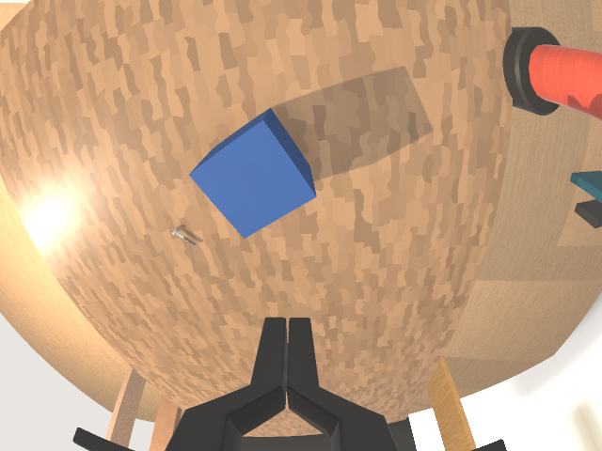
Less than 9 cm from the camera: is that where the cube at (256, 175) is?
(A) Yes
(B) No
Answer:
(B) No
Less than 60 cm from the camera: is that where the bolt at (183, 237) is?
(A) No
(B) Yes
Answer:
(B) Yes
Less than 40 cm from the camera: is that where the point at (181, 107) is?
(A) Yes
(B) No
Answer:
(A) Yes
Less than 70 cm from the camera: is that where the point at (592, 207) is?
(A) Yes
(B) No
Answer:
(B) No
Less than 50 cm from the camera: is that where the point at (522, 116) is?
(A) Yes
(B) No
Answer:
(B) No
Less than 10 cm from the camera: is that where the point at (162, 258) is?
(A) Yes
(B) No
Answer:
(B) No
